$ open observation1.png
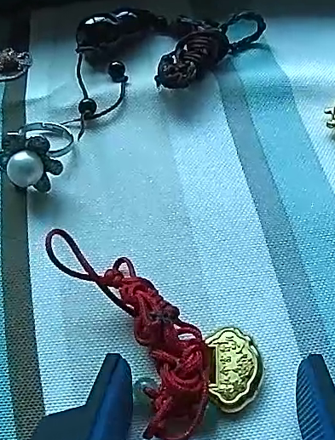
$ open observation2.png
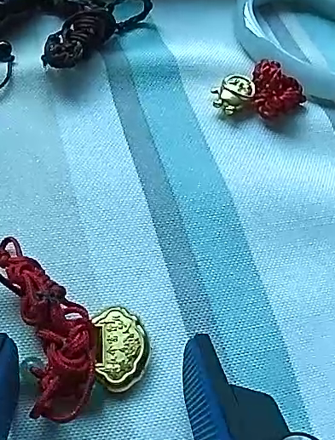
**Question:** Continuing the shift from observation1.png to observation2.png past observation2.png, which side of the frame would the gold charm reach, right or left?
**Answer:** left

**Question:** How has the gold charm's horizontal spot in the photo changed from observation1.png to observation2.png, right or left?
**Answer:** left

